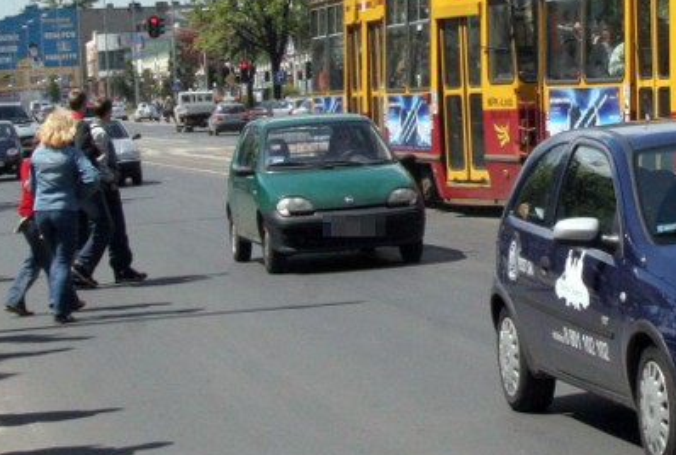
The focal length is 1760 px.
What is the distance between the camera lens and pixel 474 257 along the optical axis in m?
18.8

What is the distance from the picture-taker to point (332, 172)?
18.1 metres

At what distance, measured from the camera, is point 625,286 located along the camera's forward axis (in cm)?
772

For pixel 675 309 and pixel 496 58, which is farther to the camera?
pixel 496 58

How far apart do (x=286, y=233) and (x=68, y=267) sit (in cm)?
344

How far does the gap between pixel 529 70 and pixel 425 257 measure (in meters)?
4.83

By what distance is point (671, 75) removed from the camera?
59.5 ft

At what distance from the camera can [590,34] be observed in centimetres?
2040

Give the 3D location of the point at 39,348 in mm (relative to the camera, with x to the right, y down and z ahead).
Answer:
(-2277, 928, 13440)

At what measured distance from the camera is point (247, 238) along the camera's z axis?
19261 millimetres

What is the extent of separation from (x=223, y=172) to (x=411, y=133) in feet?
61.2

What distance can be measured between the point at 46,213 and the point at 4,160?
34361 millimetres

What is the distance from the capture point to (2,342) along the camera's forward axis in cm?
1399

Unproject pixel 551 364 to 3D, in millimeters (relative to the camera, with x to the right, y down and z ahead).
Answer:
(1065, 683, 8827)

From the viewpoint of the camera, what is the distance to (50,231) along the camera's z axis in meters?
14.6

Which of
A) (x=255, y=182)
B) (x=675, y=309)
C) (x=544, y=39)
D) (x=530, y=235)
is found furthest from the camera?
(x=544, y=39)

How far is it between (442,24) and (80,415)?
1567 centimetres

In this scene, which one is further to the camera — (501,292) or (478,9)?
(478,9)

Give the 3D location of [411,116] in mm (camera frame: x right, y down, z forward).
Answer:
(1102, -1659, 26237)

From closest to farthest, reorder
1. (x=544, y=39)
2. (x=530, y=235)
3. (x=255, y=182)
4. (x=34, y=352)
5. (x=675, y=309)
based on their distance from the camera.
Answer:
(x=675, y=309) < (x=530, y=235) < (x=34, y=352) < (x=255, y=182) < (x=544, y=39)

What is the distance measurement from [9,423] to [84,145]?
6.81 meters

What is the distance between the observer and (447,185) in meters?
25.0

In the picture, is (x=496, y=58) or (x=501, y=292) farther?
(x=496, y=58)
